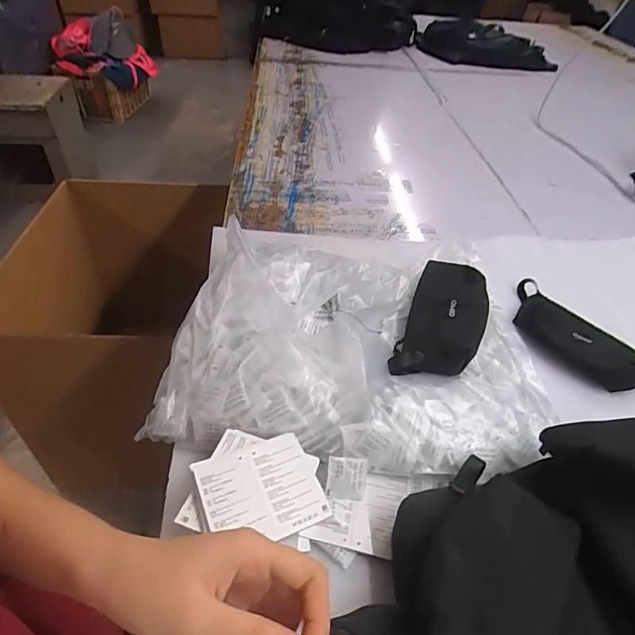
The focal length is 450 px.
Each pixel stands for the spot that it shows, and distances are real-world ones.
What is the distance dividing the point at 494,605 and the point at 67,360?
709mm

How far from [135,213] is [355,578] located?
1222 mm

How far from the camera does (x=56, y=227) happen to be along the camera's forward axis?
1337mm

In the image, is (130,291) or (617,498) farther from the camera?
(130,291)

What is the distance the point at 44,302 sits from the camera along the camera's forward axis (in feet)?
4.631

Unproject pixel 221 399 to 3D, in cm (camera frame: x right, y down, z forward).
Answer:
(-10.2, 8.7, 47.8)

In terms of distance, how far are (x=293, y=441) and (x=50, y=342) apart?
21.98 inches

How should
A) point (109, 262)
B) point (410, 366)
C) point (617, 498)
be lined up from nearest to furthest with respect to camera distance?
1. point (617, 498)
2. point (410, 366)
3. point (109, 262)

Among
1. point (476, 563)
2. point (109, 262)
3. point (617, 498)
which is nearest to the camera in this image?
point (476, 563)

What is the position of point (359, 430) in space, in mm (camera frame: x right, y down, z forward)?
(43, 114, 455)

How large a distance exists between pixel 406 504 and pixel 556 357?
318 mm

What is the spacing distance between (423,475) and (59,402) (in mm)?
569

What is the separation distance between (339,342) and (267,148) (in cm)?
71.4

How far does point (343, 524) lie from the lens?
1.413 feet

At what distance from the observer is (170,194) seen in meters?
1.292

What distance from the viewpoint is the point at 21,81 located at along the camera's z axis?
6.860 ft

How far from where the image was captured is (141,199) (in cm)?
132.6

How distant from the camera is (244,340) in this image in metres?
0.509

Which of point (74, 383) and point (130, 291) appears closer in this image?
point (74, 383)

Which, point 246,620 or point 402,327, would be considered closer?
point 246,620

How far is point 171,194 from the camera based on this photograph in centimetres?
129.4

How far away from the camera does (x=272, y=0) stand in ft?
6.112

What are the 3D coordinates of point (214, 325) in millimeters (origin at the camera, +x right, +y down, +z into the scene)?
(-120, 10, 528)
